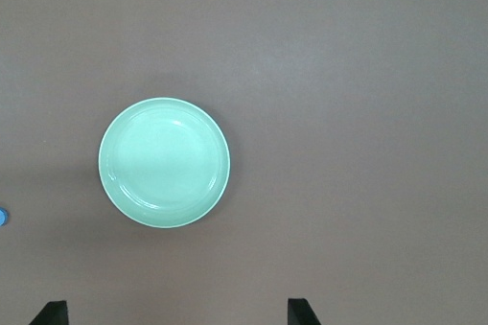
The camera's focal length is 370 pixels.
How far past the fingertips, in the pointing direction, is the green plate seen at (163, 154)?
0.421 m
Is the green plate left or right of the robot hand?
left
